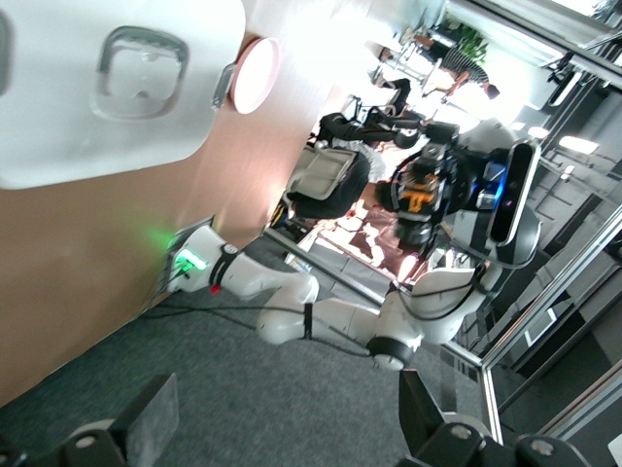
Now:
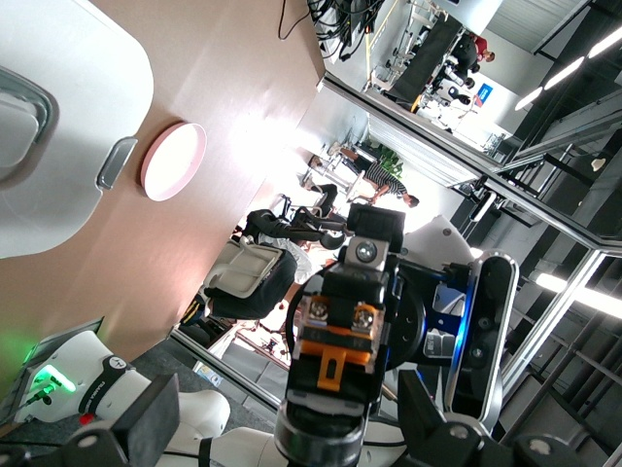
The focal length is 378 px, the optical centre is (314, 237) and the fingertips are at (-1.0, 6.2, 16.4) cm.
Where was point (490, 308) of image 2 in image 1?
[518, 176]
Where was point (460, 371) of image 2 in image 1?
[496, 214]
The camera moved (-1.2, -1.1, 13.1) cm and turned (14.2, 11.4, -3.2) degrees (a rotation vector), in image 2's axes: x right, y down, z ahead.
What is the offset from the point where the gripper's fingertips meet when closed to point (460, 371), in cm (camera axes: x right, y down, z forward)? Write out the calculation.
Same point in image 1: (496, 214)
Lens distortion: small
Corrected for the turn = (496, 214) rotated by (-14.2, -11.4, 3.2) degrees = (411, 315)
Disparity in y = 315 - 371 = -56 px
Pixels from centre = 315 - 237 = 78 px
Depth = (focal length * move down - pixels from centre * move ahead) / disparity = (378 * (-1.1) - 78 * 13.1) / (-56) = (-415.8 - 1021.8) / (-56) = -1437.6 / (-56) = 25.7 cm
Right of the camera = (x - centre x) * depth / focal length = (460 - 314) * 25.7 / 378 = 9.9 cm
Down from the camera = (y - centre y) * depth / focal length = (371 - 237) * 25.7 / 378 = 9.1 cm
Offset = (right, down, depth) - fingertips = (9.9, 9.1, 25.7) - (-1.0, 6.2, 16.4) = (10.9, 2.9, 9.3) cm
Between the fingers? no
